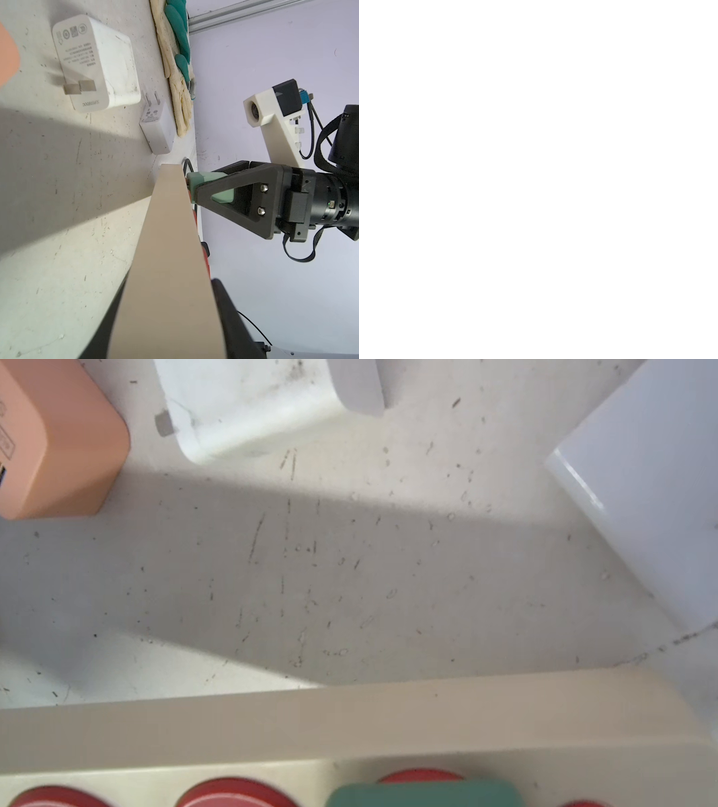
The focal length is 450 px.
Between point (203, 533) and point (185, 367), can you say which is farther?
point (203, 533)

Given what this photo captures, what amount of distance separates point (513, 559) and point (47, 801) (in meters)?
0.13

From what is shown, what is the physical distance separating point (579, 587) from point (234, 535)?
12.7cm

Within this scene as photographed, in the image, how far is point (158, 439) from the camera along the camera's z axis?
0.19m

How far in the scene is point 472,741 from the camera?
0.301 ft

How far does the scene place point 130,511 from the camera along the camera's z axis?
0.21 m

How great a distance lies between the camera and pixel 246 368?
5.14 inches

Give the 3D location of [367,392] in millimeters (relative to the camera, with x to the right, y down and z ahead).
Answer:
(4, -52, 136)

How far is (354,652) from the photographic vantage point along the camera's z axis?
0.554ft

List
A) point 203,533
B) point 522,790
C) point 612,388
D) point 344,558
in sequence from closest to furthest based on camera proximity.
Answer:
point 522,790, point 612,388, point 344,558, point 203,533

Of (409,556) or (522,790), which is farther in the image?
(409,556)

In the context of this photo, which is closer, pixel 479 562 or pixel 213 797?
pixel 213 797

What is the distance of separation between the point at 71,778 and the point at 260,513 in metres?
0.10

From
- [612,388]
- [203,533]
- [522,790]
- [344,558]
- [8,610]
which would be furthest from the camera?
[8,610]

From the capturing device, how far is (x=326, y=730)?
0.342 feet

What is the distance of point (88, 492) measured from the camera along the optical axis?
0.671 feet

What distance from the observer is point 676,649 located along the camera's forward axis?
0.385 feet

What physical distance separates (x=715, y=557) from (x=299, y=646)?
5.45 inches

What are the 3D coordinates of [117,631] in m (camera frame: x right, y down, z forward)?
(-0.111, 0.022, 0.230)

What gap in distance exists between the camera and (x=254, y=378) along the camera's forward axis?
13.0cm

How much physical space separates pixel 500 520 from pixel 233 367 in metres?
0.09

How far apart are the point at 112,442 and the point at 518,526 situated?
6.30 inches

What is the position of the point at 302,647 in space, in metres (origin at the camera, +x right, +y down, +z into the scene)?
(-0.021, 0.023, 0.180)
